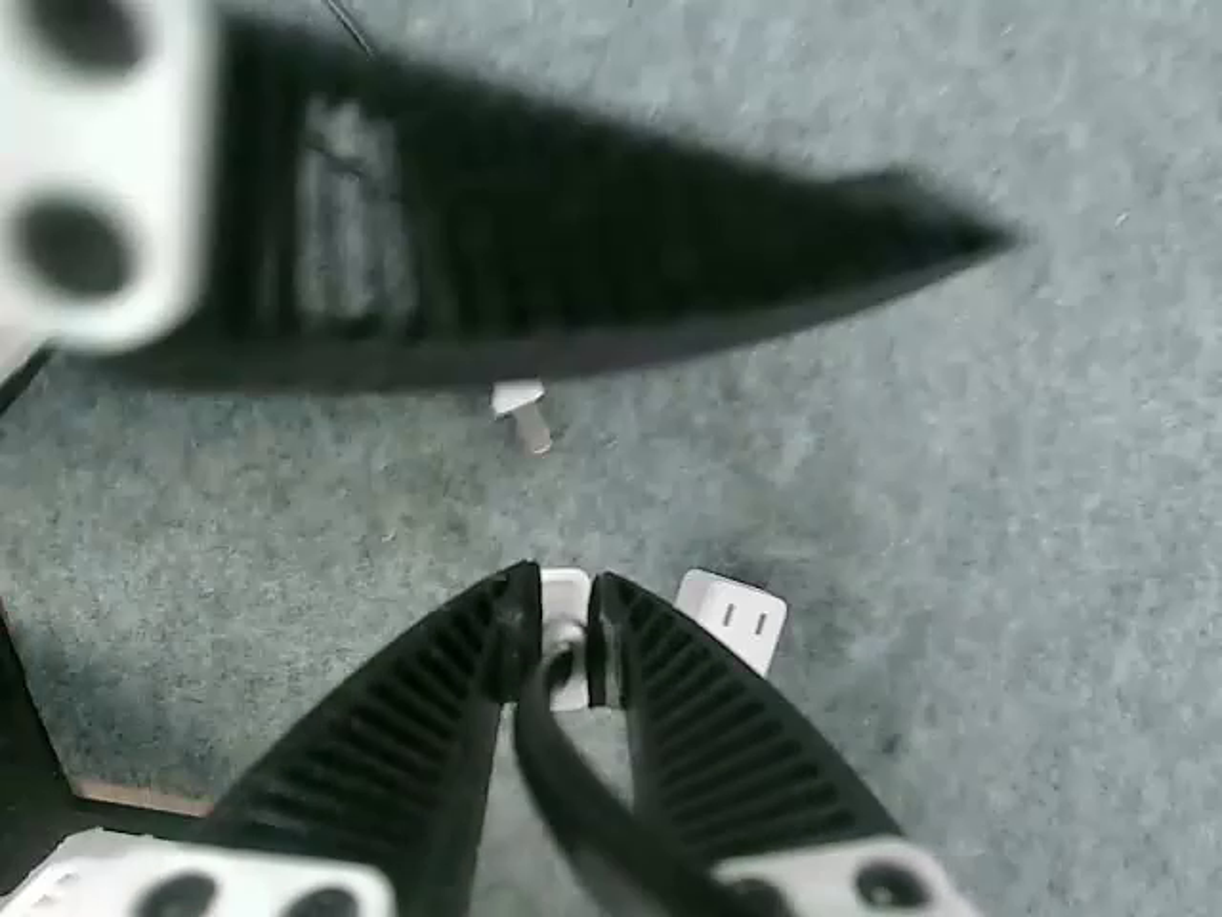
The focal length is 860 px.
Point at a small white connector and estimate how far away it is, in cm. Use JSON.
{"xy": [745, 616], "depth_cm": 26.5}
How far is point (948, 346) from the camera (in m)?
0.279
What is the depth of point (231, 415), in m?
0.245
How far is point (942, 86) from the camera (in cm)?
26.4
